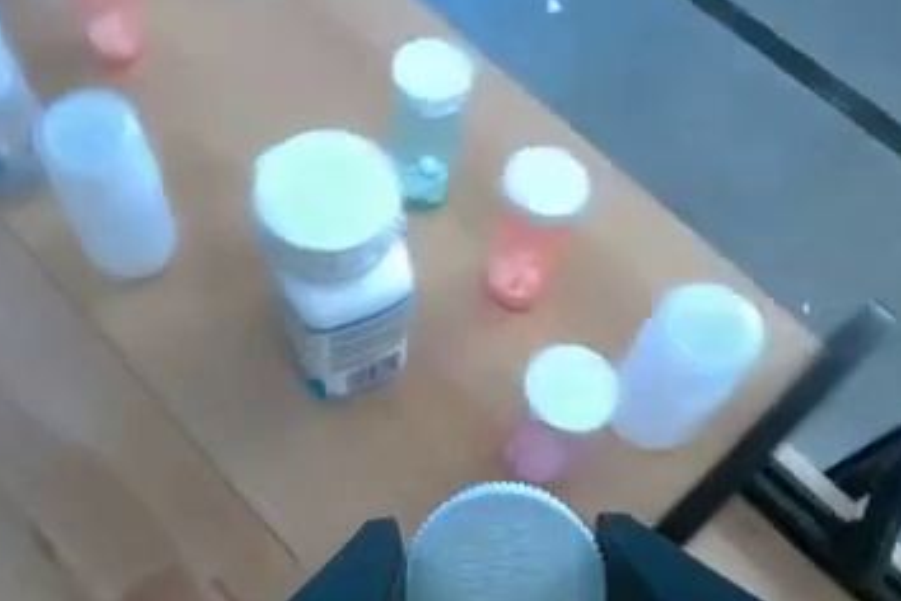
Guess the length of the white-capped vial near column 92, row 146. Answer in a sentence. Measured end to end, the white-capped vial near column 92, row 146 is approximately 0.062 meters.
How wide does the white-capped vial near column 92, row 146 measure? Answer in a sentence. Edge to edge, the white-capped vial near column 92, row 146 spans 0.032 meters.
Estimate the distance from the camera to the small vial near column 545, row 176. Answer in a sentence. In this image, the depth of the small vial near column 545, row 176 is roughly 0.251 meters.
For the small vial near column 545, row 176, is its width over 0.05 meters? True or false? false
